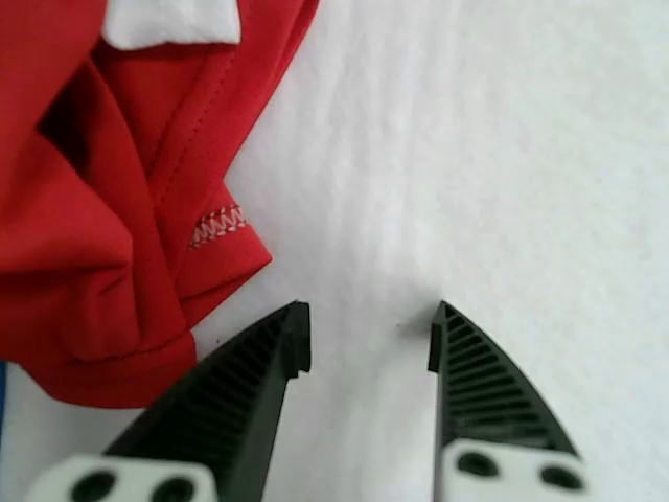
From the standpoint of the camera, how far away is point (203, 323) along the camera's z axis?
136mm

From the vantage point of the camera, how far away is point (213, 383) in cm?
9.5

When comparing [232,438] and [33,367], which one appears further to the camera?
[33,367]

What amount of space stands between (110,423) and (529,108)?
0.488ft

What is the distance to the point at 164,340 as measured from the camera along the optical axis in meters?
0.125

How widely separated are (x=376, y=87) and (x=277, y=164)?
3.2cm

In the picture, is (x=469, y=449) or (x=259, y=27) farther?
(x=259, y=27)

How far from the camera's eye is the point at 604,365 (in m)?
0.117

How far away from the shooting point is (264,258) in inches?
4.84

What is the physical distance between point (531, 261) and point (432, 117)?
0.143 ft

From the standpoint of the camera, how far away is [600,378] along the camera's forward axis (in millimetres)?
118

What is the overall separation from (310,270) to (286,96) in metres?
0.046

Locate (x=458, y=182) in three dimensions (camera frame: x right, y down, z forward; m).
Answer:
(0.031, -0.017, 0.118)

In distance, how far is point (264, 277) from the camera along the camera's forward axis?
131 mm

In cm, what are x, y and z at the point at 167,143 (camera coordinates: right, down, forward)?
(-4.0, -2.6, 11.4)

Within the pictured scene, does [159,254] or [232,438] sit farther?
[159,254]

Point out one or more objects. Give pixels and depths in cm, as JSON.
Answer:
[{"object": "red shirt", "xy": [115, 209], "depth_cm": 11.0}]

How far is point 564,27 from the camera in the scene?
110 millimetres
